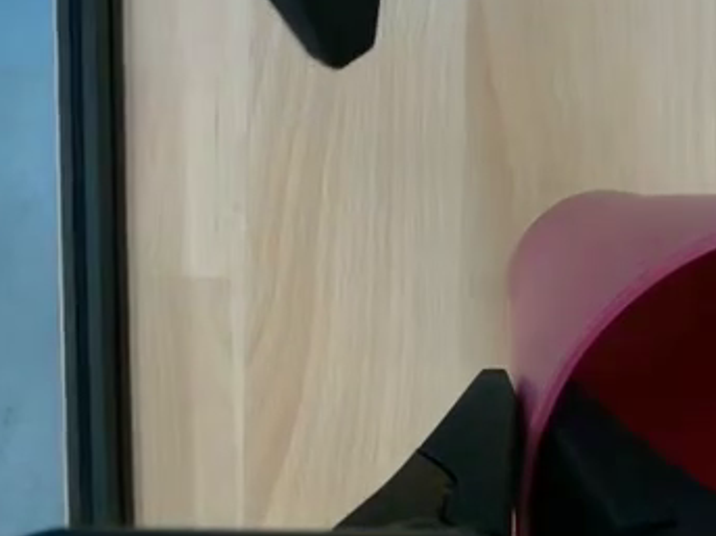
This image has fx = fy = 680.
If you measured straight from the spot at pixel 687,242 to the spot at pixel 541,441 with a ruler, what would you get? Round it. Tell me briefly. From the spot at pixel 687,242 to the spot at pixel 541,441 it is 3 centimeters.
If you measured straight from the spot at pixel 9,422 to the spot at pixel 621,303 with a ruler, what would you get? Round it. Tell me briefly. From the spot at pixel 9,422 to the spot at pixel 621,303 it is 139 centimeters.
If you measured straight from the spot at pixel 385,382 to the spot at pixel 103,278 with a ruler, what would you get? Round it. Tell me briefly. From the spot at pixel 385,382 to the spot at pixel 103,278 it is 15 centimeters.
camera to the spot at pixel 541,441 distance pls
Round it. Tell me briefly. The camera is separated from the spot at pixel 541,441 by 8 centimeters.
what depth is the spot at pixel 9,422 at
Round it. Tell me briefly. The distance between the lens and the spot at pixel 9,422 is 128 centimeters.
